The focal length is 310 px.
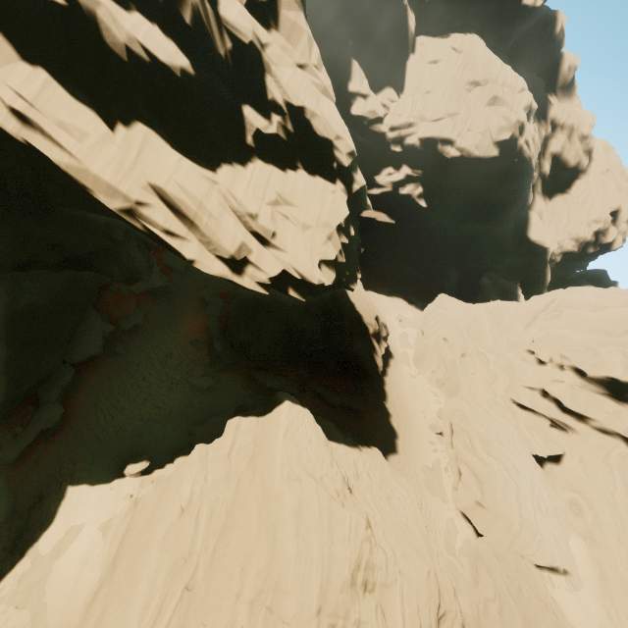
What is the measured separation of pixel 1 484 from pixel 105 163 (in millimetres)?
14488

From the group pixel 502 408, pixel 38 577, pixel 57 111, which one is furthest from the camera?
pixel 502 408

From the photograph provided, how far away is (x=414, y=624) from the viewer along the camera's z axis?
1378cm

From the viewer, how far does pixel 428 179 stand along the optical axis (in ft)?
184

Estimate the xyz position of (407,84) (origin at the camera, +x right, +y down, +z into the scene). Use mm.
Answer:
(15929, -38947, 53375)

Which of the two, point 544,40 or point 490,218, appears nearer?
point 490,218

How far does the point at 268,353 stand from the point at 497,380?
27.0m

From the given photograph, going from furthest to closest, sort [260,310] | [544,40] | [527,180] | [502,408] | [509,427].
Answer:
[544,40], [527,180], [502,408], [509,427], [260,310]

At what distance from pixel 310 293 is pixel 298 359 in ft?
47.6

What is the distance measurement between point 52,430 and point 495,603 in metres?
31.2

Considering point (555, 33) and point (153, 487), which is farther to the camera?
point (555, 33)

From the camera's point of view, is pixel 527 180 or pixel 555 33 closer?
pixel 527 180

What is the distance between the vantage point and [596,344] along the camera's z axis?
30922 mm

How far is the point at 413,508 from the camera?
19312 millimetres

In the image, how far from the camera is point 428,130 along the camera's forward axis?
5153 cm

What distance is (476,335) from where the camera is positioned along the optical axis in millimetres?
41375

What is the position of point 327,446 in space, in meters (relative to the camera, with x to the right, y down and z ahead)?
(0.70, 6.99, 16.50)

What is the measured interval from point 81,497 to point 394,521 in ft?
52.8

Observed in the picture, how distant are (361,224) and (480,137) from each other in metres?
23.4

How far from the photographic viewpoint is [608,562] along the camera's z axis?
84.0 feet

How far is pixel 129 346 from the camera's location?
2338cm

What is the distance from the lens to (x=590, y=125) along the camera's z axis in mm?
79688

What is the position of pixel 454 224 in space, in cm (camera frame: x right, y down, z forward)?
(2934, -1871, 6544)
